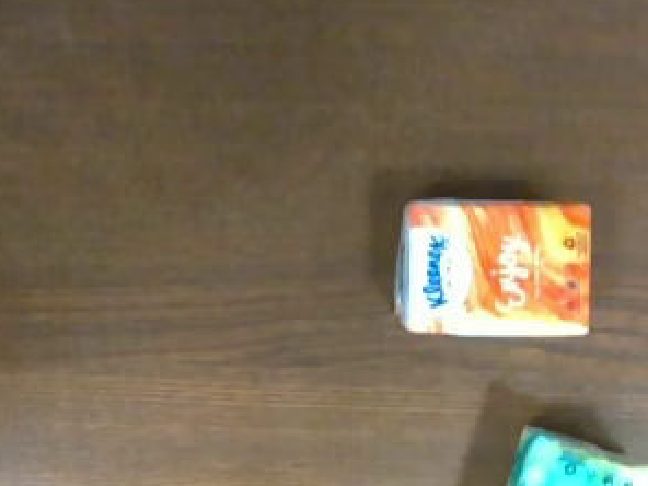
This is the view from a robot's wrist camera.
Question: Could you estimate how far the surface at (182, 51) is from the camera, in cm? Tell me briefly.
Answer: It's roughly 32.4 cm from the lens.

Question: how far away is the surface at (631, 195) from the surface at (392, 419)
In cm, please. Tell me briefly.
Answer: My estimate is 14.5 cm.

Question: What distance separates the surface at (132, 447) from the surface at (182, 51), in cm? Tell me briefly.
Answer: About 17.9 cm, straight-line.

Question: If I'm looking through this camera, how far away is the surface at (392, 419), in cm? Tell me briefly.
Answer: Roughly 31.2 cm.

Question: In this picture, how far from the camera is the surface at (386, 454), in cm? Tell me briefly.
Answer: Depth: 31.0 cm.

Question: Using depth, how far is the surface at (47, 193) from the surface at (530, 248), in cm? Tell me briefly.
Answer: 21.1 cm

